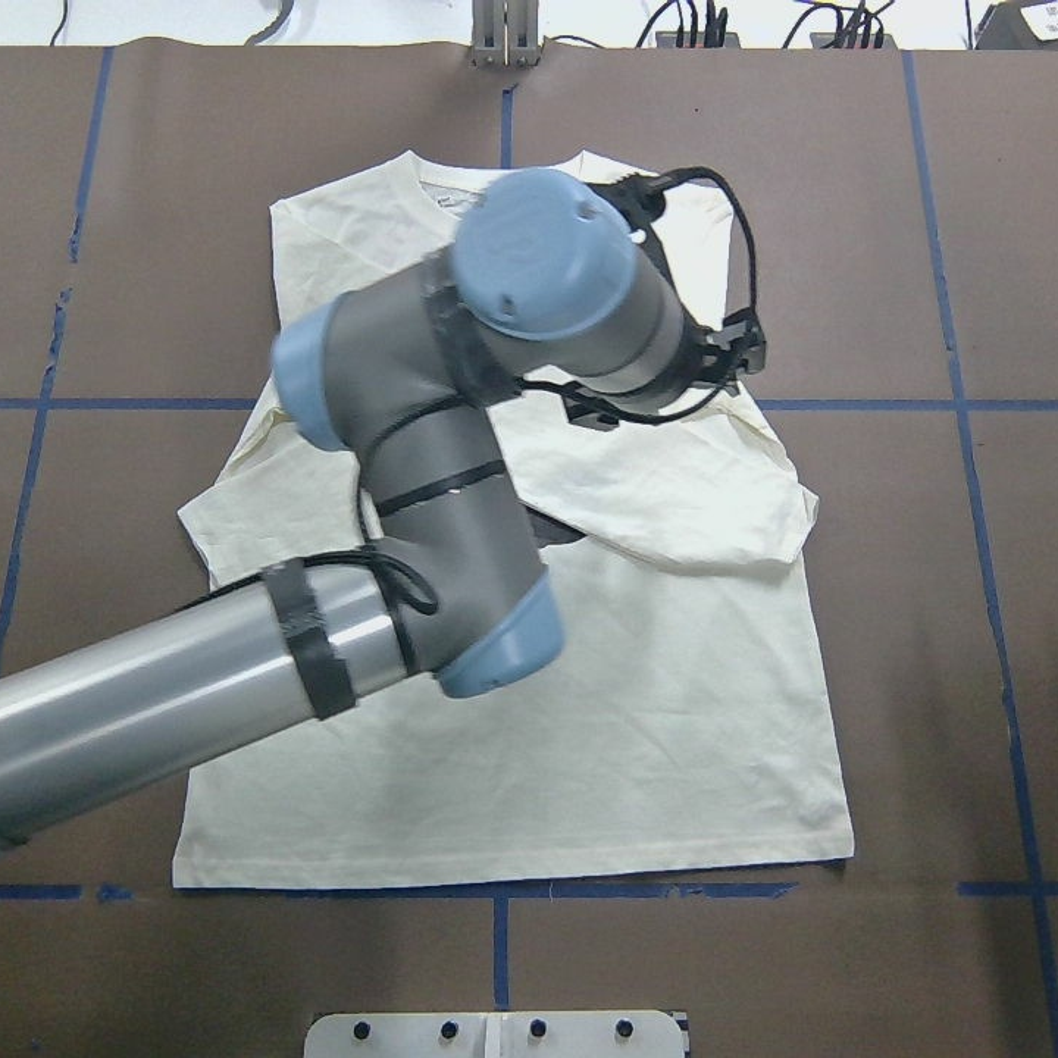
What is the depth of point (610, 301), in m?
0.482
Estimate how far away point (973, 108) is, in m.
1.021
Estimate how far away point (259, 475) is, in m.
0.866
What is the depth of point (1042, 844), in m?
0.773
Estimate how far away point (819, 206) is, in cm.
97.7
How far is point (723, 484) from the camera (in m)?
0.864
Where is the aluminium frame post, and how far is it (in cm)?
(506, 34), 99.1 cm
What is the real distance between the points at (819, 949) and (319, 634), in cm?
47.3
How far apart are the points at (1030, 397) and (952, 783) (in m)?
0.350
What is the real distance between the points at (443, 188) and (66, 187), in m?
0.358
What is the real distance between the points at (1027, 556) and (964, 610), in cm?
7.8
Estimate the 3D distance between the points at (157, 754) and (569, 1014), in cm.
38.7
